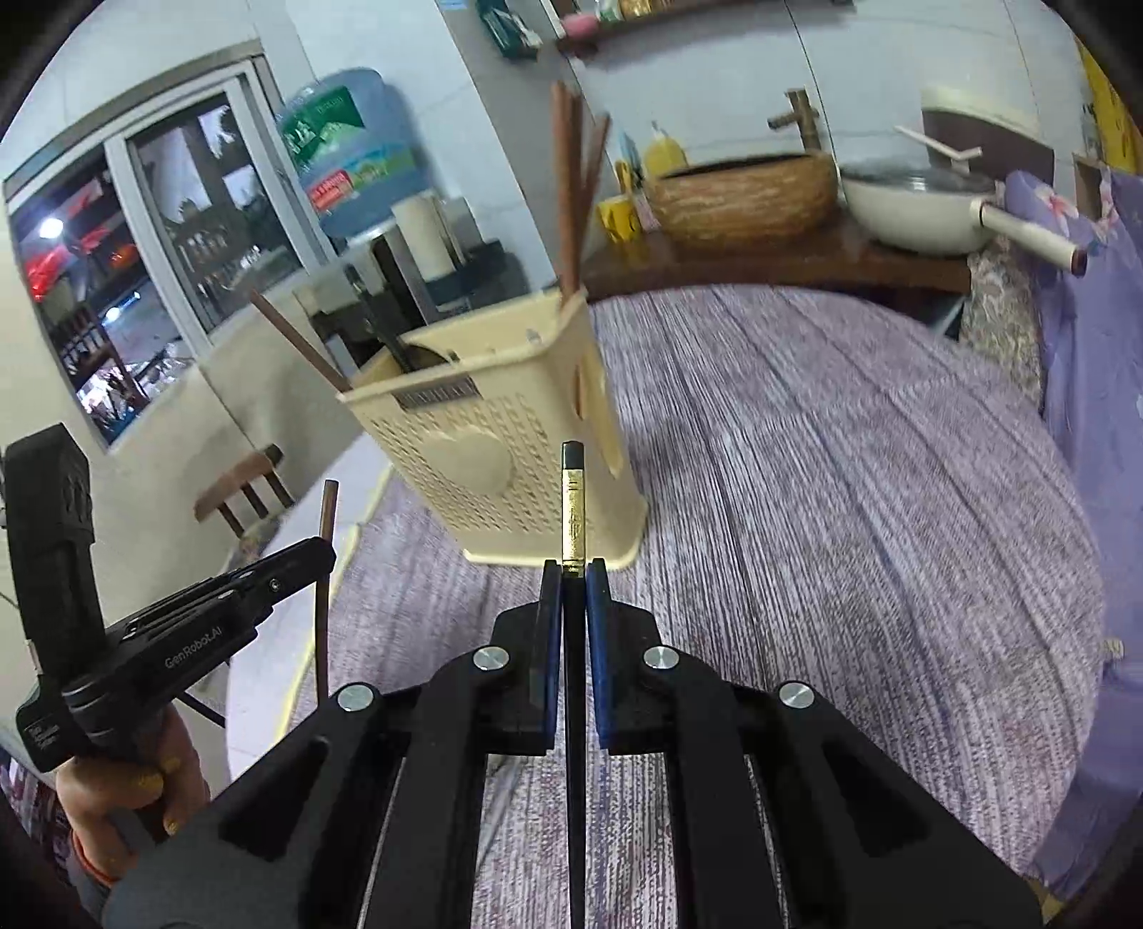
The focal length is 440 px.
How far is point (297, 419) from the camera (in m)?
0.908
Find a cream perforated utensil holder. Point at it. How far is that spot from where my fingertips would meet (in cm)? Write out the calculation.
Where the fingertips would meet: pixel (576, 582), depth ≈ 12.9 cm
Cream perforated utensil holder: pixel (493, 458), depth ≈ 22.2 cm
Forward = object depth − fingertip depth = 22.2 − 12.9 = 9.3 cm
Right of the fingertips ≈ -4.1 cm
Down from the fingertips ≈ -3.8 cm
Straight-line distance = √(forward² + right² + down²) = √(9.3² + (-4.1)² + (-3.8)²) = 10.9 cm
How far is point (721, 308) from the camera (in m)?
0.493
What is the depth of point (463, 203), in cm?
84.3
